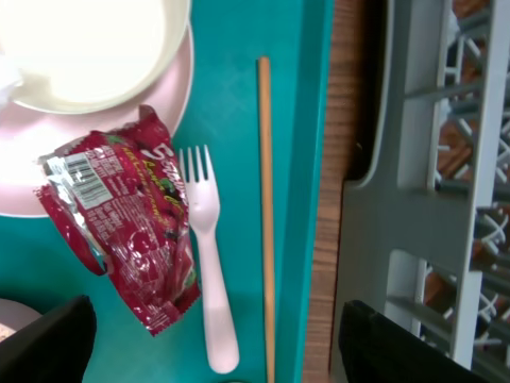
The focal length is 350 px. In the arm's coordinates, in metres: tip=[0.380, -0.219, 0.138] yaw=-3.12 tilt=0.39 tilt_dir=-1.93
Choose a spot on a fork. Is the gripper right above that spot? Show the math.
Fork: pixel (202, 189)
Spot straight below the gripper: (190, 237)
Gap right in the image ≈ 0.010 m
Gap up in the image ≈ 0.023 m
Image right, in the arm's axes = (cos(yaw), sin(yaw)) = (cos(-3.12), sin(-3.12)) = (-1.000, -0.022)
Image up, in the arm's axes = (-sin(yaw), cos(yaw)) = (0.022, -1.000)
Move = gap right × image right + gap up × image up = 0.010 × (-1.000, -0.022) + 0.023 × (0.022, -1.000) = (-0.009, -0.023) m
New position = tip + move = (0.380, -0.219) + (-0.009, -0.023) = (0.371, -0.242) m
Distance to move = √((-0.009)² + (-0.023)²) = 0.025 m
Lined up (within 0.02 m)? 0.025 ≥ 0.02, so no
